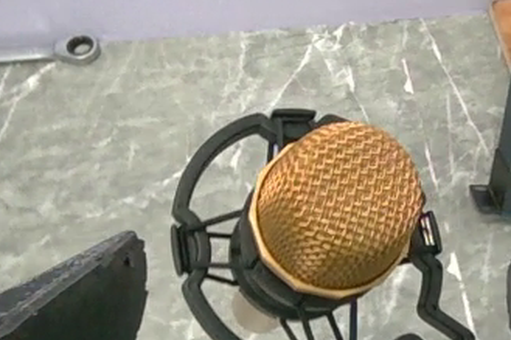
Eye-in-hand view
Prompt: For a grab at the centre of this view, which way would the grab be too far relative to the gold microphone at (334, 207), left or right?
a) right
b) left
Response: b

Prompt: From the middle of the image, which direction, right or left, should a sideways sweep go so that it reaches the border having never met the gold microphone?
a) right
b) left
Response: b

